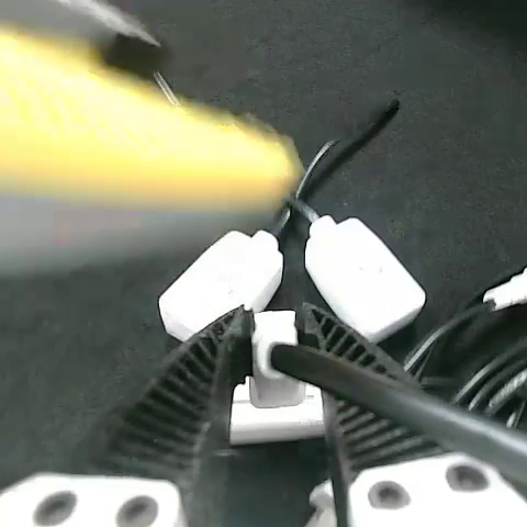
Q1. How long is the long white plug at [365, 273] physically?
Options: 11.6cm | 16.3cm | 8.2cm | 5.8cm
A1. 5.8cm

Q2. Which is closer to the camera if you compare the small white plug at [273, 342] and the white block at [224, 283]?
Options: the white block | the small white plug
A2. the small white plug

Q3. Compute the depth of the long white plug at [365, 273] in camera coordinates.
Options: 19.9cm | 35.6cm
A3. 19.9cm

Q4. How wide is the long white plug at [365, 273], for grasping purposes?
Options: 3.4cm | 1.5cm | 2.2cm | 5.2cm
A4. 3.4cm

